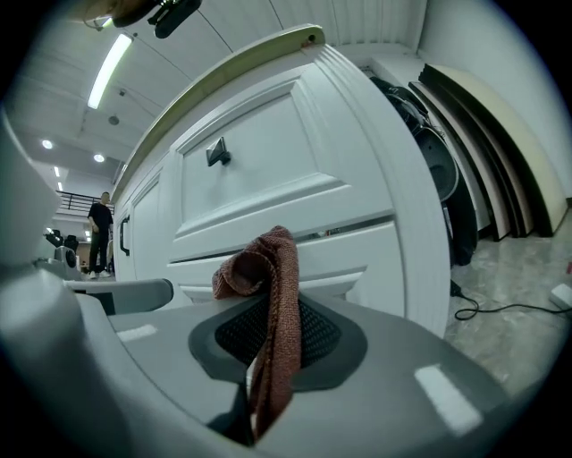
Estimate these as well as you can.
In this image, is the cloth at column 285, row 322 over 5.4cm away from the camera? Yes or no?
yes
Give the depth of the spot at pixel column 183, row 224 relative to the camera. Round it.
17cm
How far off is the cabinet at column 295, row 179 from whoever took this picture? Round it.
12cm
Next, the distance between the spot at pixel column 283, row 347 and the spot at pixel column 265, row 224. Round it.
10cm
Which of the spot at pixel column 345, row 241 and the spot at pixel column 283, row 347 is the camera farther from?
the spot at pixel column 345, row 241
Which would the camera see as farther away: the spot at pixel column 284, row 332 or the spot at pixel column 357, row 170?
the spot at pixel column 357, row 170
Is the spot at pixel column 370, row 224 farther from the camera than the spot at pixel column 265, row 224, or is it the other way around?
the spot at pixel column 265, row 224
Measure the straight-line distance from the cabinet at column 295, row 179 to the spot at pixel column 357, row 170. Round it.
6cm
